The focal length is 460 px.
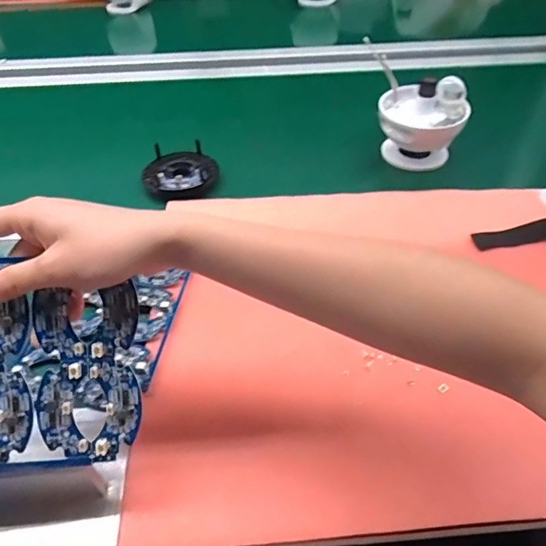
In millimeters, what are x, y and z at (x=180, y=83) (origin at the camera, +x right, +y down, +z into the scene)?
(-176, -362, 871)

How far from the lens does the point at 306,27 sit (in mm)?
1205

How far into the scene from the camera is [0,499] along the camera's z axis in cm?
33.0

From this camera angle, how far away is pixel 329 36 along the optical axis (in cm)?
120.6

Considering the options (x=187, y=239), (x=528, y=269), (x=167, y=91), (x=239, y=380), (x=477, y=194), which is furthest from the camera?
(x=167, y=91)

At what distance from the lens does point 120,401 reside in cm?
30.9

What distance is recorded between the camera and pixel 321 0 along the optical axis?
1196 mm

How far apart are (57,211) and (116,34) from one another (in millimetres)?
1117

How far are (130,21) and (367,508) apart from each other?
1.229 meters

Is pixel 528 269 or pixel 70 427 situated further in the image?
pixel 528 269

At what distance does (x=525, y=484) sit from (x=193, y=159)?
0.534 metres

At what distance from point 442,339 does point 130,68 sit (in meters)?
0.901

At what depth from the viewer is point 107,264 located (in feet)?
0.905

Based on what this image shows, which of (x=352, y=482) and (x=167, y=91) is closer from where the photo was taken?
(x=352, y=482)

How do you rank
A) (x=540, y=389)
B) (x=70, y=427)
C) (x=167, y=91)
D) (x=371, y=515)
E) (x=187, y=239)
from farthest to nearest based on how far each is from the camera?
(x=167, y=91), (x=371, y=515), (x=70, y=427), (x=187, y=239), (x=540, y=389)

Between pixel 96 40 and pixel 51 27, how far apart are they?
0.142 metres

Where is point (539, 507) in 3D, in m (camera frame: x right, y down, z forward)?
(0.204, 0.180, 0.351)

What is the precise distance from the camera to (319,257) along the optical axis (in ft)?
0.877

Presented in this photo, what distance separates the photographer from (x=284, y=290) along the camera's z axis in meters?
0.282

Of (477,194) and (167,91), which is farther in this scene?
(167,91)

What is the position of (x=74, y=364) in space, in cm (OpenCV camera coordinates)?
(-13.2, 6.1, 30.3)

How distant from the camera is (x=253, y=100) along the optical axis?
2.650ft

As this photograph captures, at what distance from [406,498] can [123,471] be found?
0.747 ft
